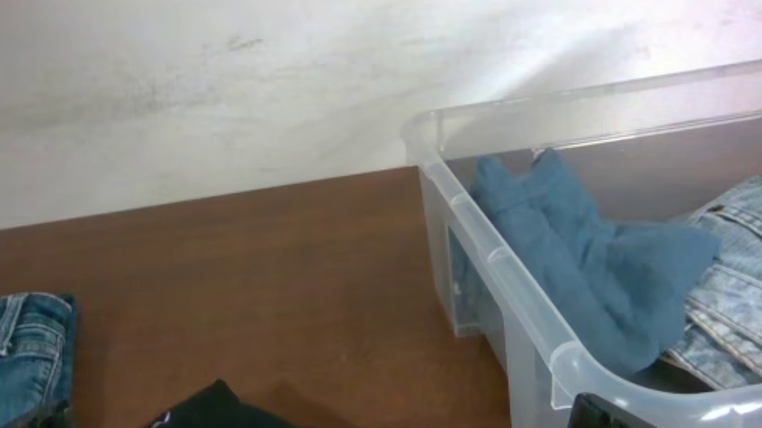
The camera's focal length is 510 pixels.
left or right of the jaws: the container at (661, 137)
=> right
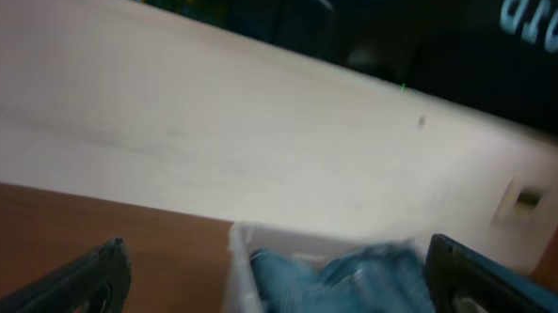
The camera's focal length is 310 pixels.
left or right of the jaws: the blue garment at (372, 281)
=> right
